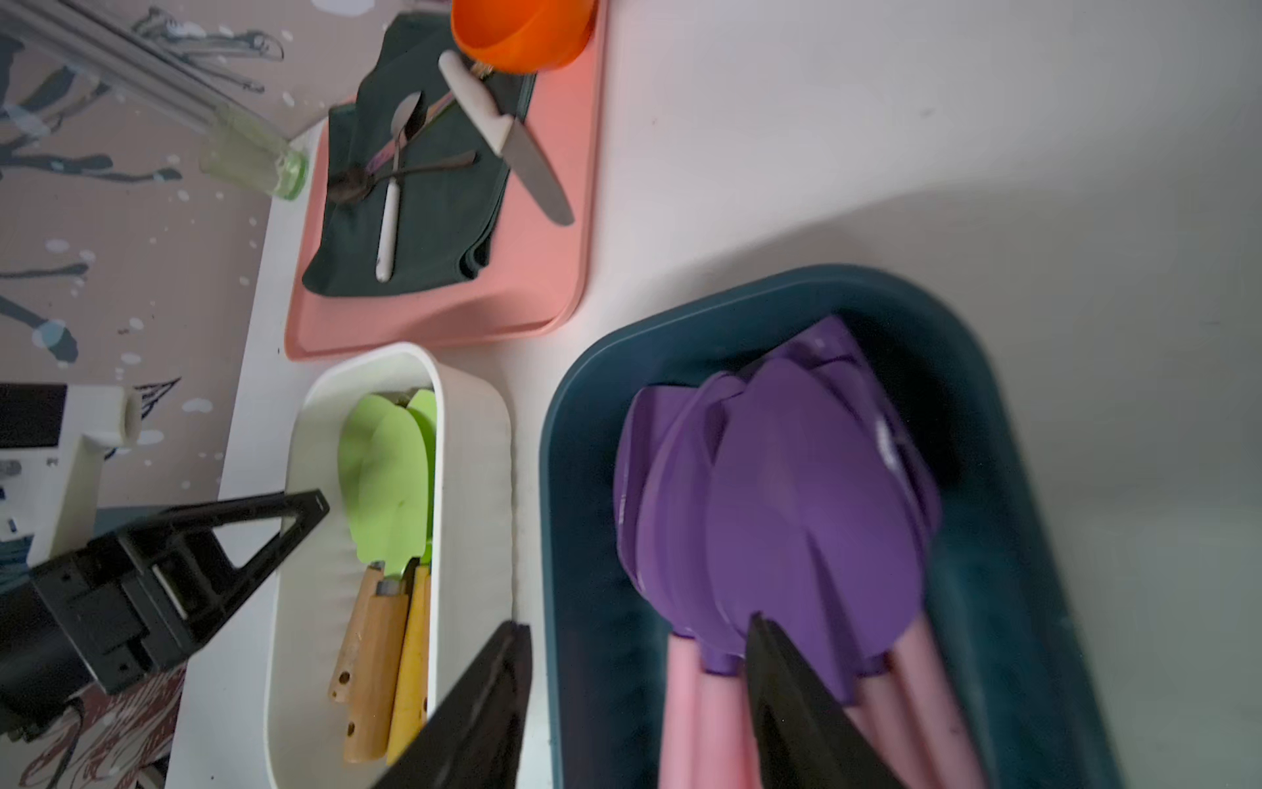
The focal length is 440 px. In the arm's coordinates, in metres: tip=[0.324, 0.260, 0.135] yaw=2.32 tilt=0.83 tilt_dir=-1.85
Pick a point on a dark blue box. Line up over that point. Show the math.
Dark blue box: at (580, 478)
Spot straight below the gripper: (739, 584)
Error right in the image ≈ -0.078 m
Error up in the image ≈ 0.037 m
Image right, in the arm's axes = (cos(yaw), sin(yaw)) = (cos(2.32), sin(2.32)) = (-0.681, 0.732)
Image up, in the arm's axes = (-sin(yaw), cos(yaw)) = (-0.732, -0.681)
Move = error right × image right + error up × image up = -0.078 × (-0.681, 0.732) + 0.037 × (-0.732, -0.681) = (0.026, -0.082) m
Target = tip + move = (0.324, 0.260) + (0.026, -0.082) = (0.350, 0.178) m
Distance to move = √(0.026² + (-0.082)²) = 0.086 m
Lined up to begin with (within 0.02 m)? 0.086 ≥ 0.02, so no
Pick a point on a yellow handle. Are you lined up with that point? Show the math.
Yellow handle: at (409, 669)
Spot straight below the gripper: (739, 584)
Error right in the image ≈ -0.213 m
Error up in the image ≈ -0.068 m
Image right, in the arm's axes = (cos(yaw), sin(yaw)) = (cos(2.32), sin(2.32)) = (-0.681, 0.732)
Image up, in the arm's axes = (-sin(yaw), cos(yaw)) = (-0.732, -0.681)
Move = error right × image right + error up × image up = -0.213 × (-0.681, 0.732) + (-0.068) × (-0.732, -0.681) = (0.195, -0.110) m
Target = tip + move = (0.324, 0.260) + (0.195, -0.110) = (0.519, 0.150) m
Distance to move = √(0.195² + (-0.110)²) = 0.224 m
Lined up (within 0.02 m)? 0.224 ≥ 0.02, so no
